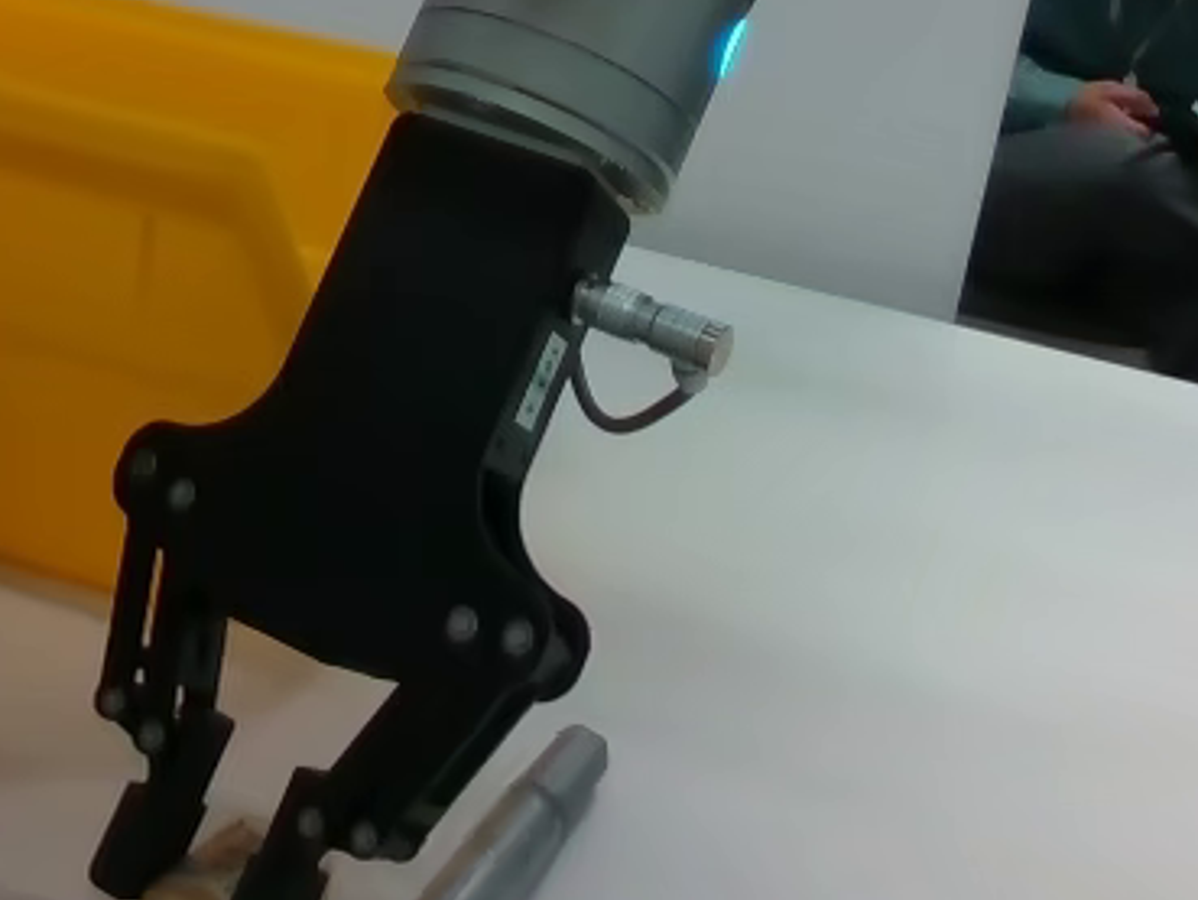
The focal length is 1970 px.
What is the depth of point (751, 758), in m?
0.45
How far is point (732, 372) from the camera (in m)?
0.73
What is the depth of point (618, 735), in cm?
45.5
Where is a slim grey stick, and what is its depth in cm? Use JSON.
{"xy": [504, 859], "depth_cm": 37.7}
